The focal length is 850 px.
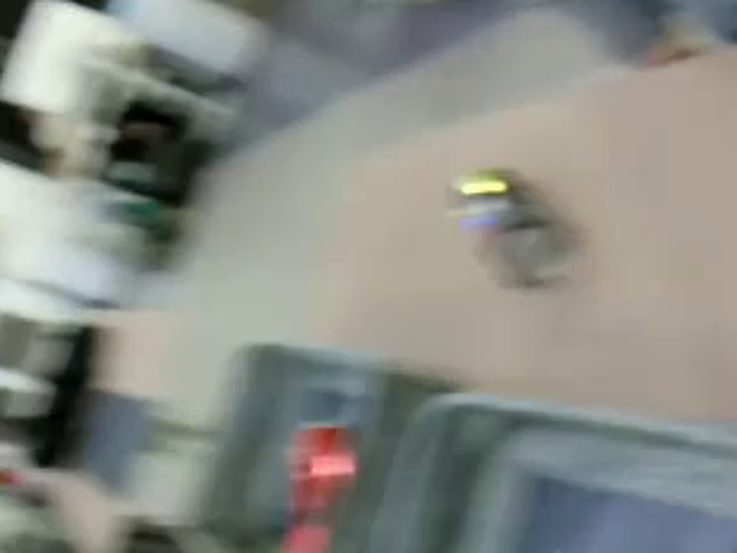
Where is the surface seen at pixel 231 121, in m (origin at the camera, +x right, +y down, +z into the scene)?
(-0.774, -0.913, 4.965)

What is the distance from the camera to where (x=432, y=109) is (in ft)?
9.339

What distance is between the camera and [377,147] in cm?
309.2

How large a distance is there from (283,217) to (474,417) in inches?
123.17

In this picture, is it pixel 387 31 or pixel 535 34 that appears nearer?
pixel 535 34

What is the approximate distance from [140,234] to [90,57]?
1153mm

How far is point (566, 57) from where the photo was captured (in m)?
2.299

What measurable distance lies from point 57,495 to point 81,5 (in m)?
3.485

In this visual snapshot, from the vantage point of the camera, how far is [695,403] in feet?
1.605

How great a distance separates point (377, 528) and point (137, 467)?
50.58 inches

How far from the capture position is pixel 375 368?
65.0 centimetres

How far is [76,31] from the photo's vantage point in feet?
15.007

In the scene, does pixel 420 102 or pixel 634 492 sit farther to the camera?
pixel 420 102

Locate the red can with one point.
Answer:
[316,483]

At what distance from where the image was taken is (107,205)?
4.936 m

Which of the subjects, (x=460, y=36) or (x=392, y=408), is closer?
(x=392, y=408)

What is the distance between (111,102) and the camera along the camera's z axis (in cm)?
476.1

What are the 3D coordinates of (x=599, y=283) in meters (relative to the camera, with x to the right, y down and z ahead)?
(0.164, 0.002, 0.603)
